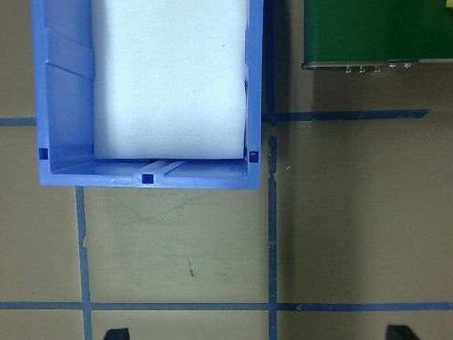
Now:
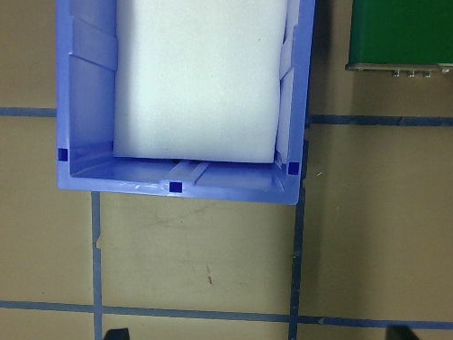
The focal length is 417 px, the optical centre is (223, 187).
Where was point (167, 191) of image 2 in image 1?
[141, 183]
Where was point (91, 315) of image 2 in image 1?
[80, 312]
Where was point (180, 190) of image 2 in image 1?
[152, 181]
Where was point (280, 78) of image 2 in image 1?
[244, 80]
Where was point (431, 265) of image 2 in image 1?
[398, 249]
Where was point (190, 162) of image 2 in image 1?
[166, 161]
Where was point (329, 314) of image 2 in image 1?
[305, 300]
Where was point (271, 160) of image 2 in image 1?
[241, 156]
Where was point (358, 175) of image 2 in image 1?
[324, 167]
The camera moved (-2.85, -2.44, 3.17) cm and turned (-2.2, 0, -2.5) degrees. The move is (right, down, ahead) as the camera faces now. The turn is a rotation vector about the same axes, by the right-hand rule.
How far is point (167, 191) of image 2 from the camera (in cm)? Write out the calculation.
Match in image 1: (141, 183)
Lens distortion: small
With the camera's turn undone = (141, 183) rotated by (2.2, 0, 2.5) degrees = (141, 163)
Parallax in y = 163 - 191 = -28 px
Pixels from centre = 163 - 187 = -24 px
Depth = (focal length * move down - pixels from centre * move ahead) / parallax = (417 * (-2.44) - (-24) * 3.17) / (-28) = (-1017.48 - (-76.08)) / (-28) = -941.4 / (-28) = 33.6 cm
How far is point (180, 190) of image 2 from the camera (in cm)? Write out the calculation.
Match in image 1: (152, 181)
Lens distortion: small
With the camera's turn undone = (152, 181) rotated by (2.2, 0, 2.5) degrees = (153, 162)
Parallax in y = 162 - 190 = -28 px
Pixels from centre = 162 - 187 = -25 px
Depth = (focal length * move down - pixels from centre * move ahead) / parallax = (417 * (-2.44) - (-25) * 3.17) / (-28) = (-1017.48 - (-79.25)) / (-28) = -938.23 / (-28) = 33.5 cm
